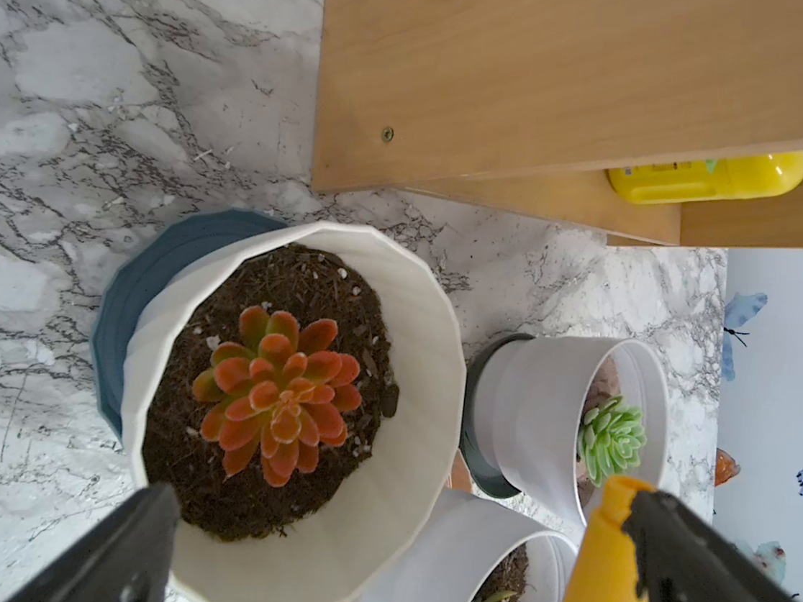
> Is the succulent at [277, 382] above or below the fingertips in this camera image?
above
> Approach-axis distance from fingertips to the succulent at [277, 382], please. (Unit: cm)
8.4
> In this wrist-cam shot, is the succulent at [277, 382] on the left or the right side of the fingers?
left
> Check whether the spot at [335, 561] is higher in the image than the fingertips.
no
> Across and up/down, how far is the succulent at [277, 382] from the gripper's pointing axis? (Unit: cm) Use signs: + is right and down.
[-4.9, 4.5]
